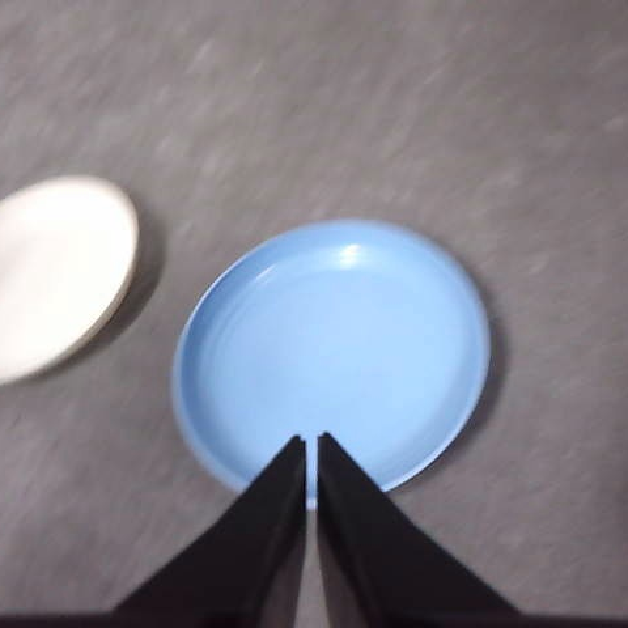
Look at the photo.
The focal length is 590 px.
Input: Before grasping the blue plate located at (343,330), does the gripper need to go left? Return a boolean.
Output: False
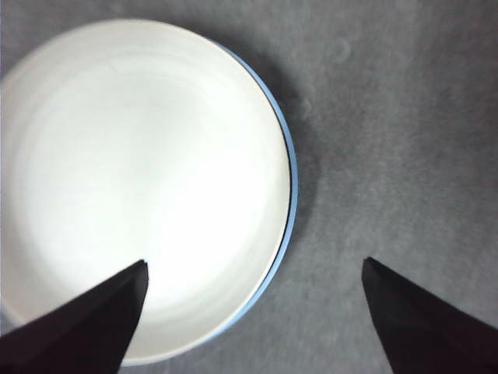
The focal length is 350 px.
Input: Before grasping the white plate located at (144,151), does the gripper need to go left? Return a boolean.
Output: True
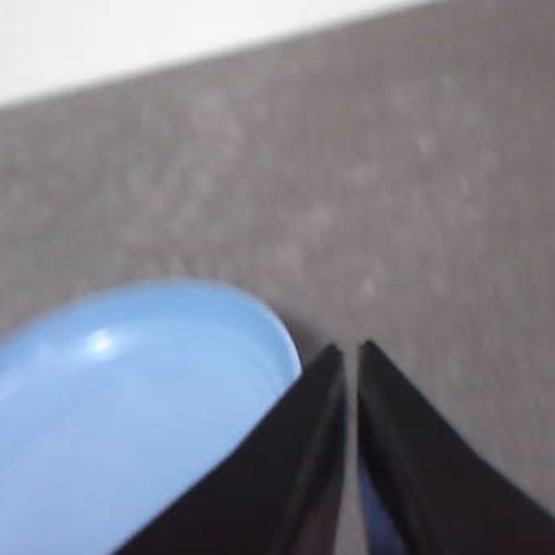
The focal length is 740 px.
Input: Before grasping the blue plate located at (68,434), does the gripper need to go left? Return a boolean.
Output: True
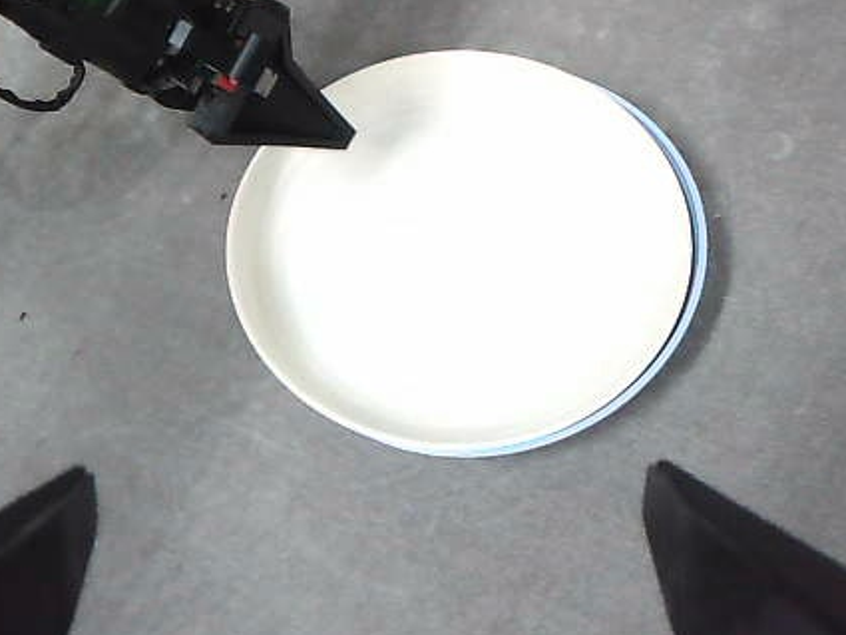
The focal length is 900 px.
Input: Before grasping the white plate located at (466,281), does the gripper need to go left? Return a boolean.
Output: False
